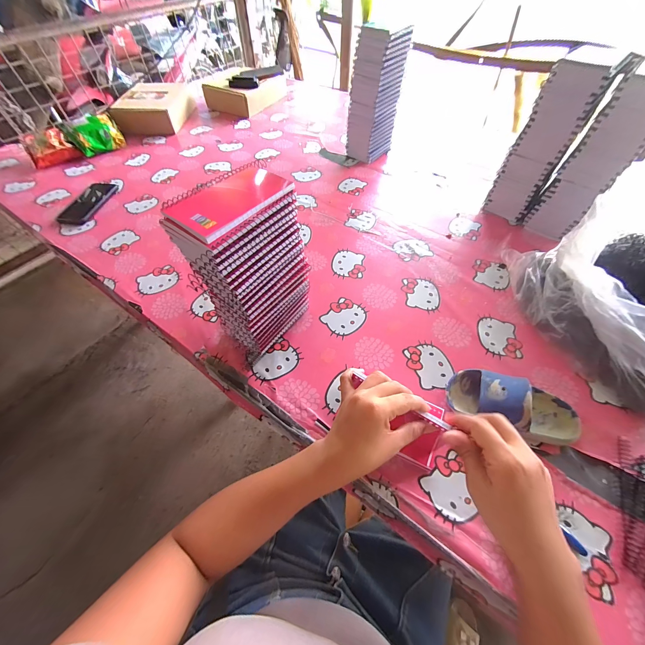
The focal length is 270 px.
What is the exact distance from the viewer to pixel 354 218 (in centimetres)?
68.6

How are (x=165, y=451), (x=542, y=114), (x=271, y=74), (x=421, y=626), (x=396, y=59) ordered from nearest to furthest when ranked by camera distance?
(x=421, y=626)
(x=542, y=114)
(x=396, y=59)
(x=271, y=74)
(x=165, y=451)

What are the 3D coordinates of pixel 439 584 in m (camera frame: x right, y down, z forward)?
(0.191, 0.428, 0.446)

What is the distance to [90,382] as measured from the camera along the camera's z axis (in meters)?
1.36

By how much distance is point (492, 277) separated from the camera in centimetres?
57.1

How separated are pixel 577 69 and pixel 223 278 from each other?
698 millimetres

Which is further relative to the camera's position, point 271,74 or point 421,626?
point 271,74

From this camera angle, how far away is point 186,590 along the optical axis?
242 mm

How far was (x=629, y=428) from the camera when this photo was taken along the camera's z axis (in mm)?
402

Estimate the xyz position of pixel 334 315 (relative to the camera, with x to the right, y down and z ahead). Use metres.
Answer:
(0.023, -0.013, 0.518)

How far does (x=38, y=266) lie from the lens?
1.17 metres

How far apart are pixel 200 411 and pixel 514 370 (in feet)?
4.08

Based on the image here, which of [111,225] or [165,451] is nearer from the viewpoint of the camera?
[111,225]

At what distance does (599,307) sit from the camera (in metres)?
0.38

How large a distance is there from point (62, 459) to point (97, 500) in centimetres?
23.3

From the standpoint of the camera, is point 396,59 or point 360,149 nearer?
point 396,59

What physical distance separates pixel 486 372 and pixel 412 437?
7.77 inches

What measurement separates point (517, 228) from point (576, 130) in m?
0.20

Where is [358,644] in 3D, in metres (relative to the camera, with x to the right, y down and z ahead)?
(0.034, 0.310, 0.263)

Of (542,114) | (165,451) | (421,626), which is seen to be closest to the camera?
(421,626)

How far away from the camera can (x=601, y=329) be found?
0.40 metres

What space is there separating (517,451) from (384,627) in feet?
1.13

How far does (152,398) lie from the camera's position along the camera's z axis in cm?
132.5
